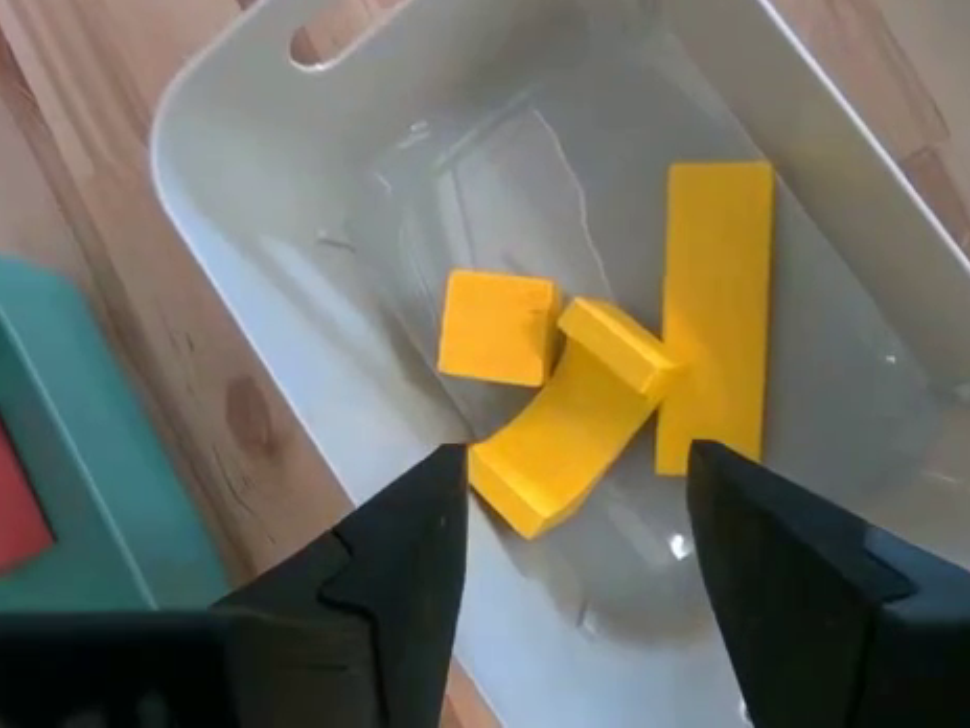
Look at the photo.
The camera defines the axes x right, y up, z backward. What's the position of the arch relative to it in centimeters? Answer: (0.9, -3.0, -19.4)
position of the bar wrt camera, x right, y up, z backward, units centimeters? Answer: (5.6, 1.3, -19.1)
